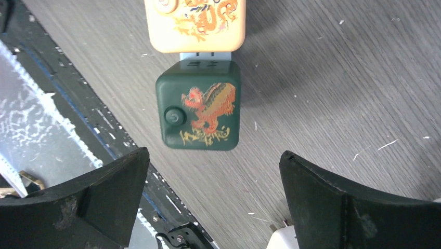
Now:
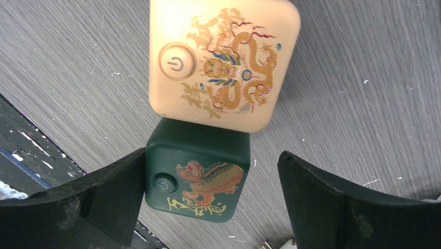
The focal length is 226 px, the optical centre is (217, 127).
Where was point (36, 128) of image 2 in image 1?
[105, 106]
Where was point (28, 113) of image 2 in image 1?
[100, 94]
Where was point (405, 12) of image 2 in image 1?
out of view
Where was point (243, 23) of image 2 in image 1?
out of view
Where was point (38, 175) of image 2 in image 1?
[107, 145]
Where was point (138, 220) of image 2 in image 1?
[172, 189]
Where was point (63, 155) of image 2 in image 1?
[120, 127]
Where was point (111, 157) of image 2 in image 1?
[148, 127]
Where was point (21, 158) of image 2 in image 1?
[98, 131]
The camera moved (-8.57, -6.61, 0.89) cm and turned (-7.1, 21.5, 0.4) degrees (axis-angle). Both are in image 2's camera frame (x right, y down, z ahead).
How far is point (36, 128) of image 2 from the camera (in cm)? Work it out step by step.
Match in image 1: (105, 106)
Lens distortion: small
Without the rotation = (105, 106) rotated by (7.1, -21.5, -0.4) degrees = (-38, 66)
Disparity in x = -38 - 36 = -74 px
Pixels from centre = -38 - 217 = -255 px
Depth = (focal length * move right - pixels from centre * move ahead) / disparity = (226 * (-8.57) - (-255) * 0.89) / (-74) = (-1936.82 - (-226.95)) / (-74) = -1709.87 / (-74) = 23.1 cm
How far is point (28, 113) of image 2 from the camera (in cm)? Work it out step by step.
Match in image 1: (100, 94)
Lens distortion: small
Without the rotation = (100, 94) rotated by (7.1, -21.5, -0.4) degrees = (-50, 48)
Disparity in x = -50 - 28 = -78 px
Pixels from centre = -50 - 217 = -267 px
Depth = (focal length * move right - pixels from centre * move ahead) / disparity = (226 * (-8.57) - (-267) * 0.89) / (-78) = (-1936.82 - (-237.63)) / (-78) = -1699.19 / (-78) = 21.8 cm
